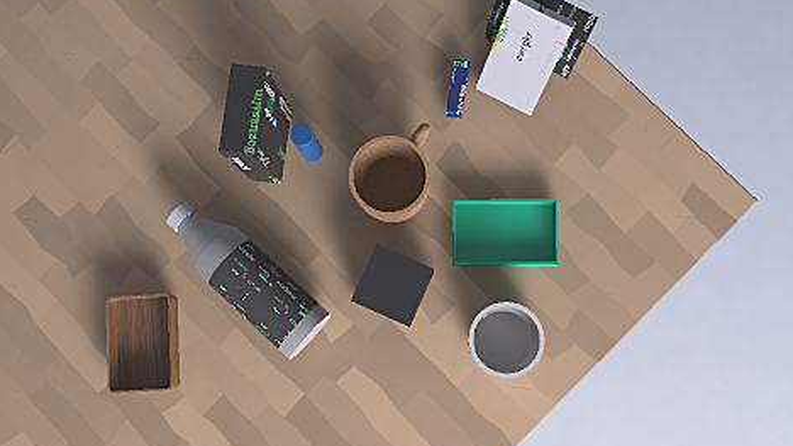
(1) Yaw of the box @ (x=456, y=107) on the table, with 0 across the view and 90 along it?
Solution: 80 degrees
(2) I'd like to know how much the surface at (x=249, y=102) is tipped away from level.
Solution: 1 degree
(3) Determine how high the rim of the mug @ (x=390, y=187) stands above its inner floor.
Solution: 7.2 centimetres
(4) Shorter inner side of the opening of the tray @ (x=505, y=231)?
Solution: 6.4 centimetres
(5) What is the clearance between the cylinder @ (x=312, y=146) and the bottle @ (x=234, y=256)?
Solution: 10.4 centimetres
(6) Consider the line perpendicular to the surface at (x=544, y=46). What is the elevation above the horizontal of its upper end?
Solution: 31 degrees
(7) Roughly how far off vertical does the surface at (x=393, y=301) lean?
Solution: 90 degrees
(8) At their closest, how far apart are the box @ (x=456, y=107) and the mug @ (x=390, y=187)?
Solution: 2.9 centimetres
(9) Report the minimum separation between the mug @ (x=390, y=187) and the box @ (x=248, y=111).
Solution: 8.0 centimetres
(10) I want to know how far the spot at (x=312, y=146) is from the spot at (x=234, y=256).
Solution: 13.8 centimetres
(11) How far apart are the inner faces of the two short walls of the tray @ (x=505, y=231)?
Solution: 10.5 centimetres
